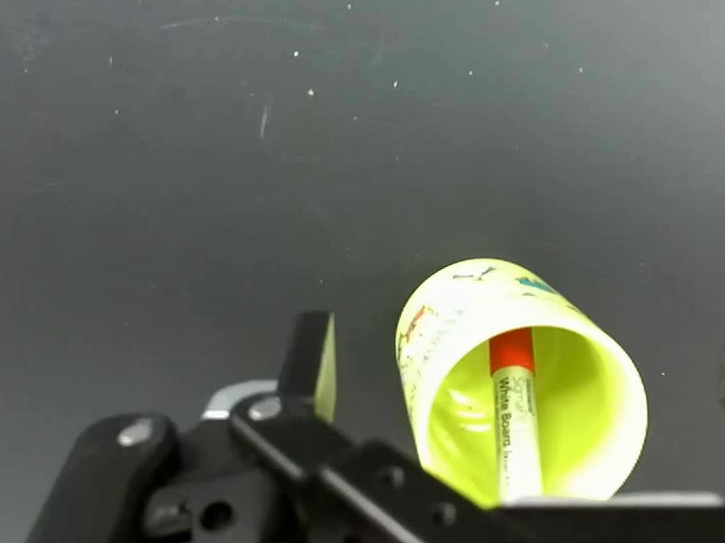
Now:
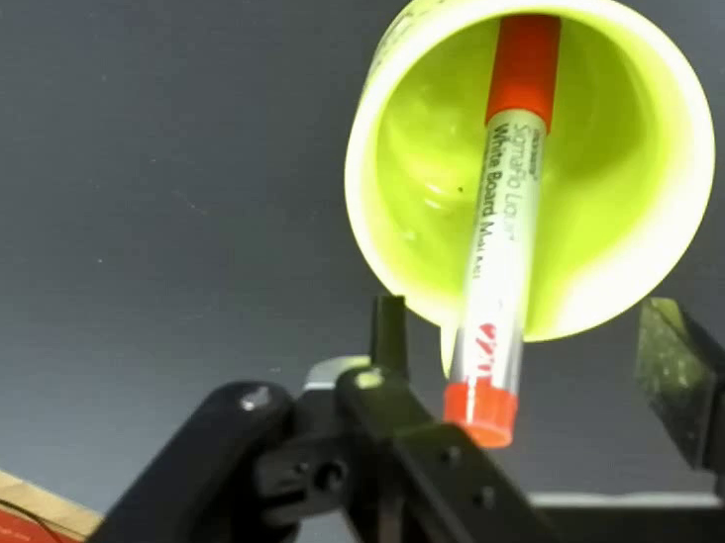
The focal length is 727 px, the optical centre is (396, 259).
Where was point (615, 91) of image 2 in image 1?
[571, 337]
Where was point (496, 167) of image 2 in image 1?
[506, 410]
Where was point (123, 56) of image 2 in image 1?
[217, 347]
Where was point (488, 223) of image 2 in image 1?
[509, 449]
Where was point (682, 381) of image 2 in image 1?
on the gripper
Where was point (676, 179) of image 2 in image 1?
[624, 408]
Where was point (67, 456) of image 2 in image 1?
out of view
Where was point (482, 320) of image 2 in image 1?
hidden
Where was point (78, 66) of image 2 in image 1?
[184, 358]
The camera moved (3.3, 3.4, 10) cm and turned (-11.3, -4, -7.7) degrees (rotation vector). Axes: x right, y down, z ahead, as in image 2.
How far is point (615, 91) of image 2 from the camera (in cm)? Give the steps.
In image 1: (571, 337)
Lens distortion: small
Without the rotation = (571, 337) rotated by (11.3, 4, 7.7) degrees = (622, 220)
Shift in y = 220 - 91 = 129 px
Pixels from centre = 220 - 259 = -39 px
Depth = (focal length × move down - pixels from centre × move ahead) / shift = (727 × 3.4 - (-39) × 10) / 129 = (2471.8 - (-390)) / 129 = 2861.8 / 129 = 22.2 cm
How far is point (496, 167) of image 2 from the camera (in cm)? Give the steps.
In image 1: (506, 410)
Lens distortion: small
Without the rotation = (506, 410) rotated by (11.3, 4, 7.7) degrees = (544, 282)
Shift in y = 282 - 167 = 115 px
Pixels from centre = 282 - 259 = 23 px
Depth = (focal length × move down - pixels from centre × move ahead) / shift = (727 × 3.4 - 23 × 10) / 115 = (2471.8 - 230) / 115 = 2241.8 / 115 = 19.5 cm
